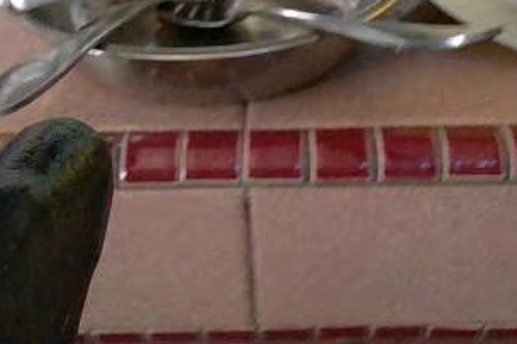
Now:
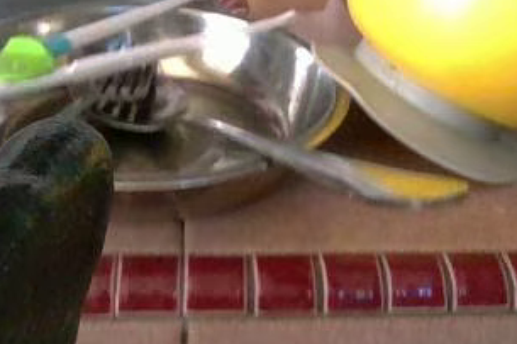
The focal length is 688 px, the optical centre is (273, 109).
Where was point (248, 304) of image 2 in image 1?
[305, 173]
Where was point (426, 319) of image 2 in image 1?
[483, 188]
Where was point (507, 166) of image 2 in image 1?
out of view
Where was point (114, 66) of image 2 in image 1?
out of view
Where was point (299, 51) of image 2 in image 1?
out of view
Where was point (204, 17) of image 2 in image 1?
out of view
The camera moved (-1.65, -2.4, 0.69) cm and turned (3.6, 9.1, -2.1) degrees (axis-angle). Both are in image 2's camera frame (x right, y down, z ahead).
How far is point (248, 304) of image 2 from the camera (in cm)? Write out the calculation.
In image 1: (305, 173)
Lens distortion: small
With the camera's turn undone = (305, 173) rotated by (-3.6, -9.1, 2.1) degrees = (192, 217)
Shift in y = 217 - 304 = -87 px
Pixels from centre = 217 - 109 = 108 px
Depth = (focal length · move down - pixels from centre · move ahead) / shift = (688 · (-2.4) - 108 · 0.69) / (-87) = (-1651.2 - 74.52) / (-87) = -1725.72 / (-87) = 19.8 cm
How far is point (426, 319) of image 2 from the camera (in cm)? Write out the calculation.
In image 1: (483, 188)
Lens distortion: small
With the camera's turn undone = (483, 188) rotated by (-3.6, -9.1, 2.1) degrees = (366, 234)
Shift in y = 234 - 319 = -85 px
Pixels from centre = 234 - 109 = 125 px
Depth = (focal length · move down - pixels from centre · move ahead) / shift = (688 · (-2.4) - 125 · 0.69) / (-85) = (-1651.2 - 86.25) / (-85) = -1737.45 / (-85) = 20.4 cm
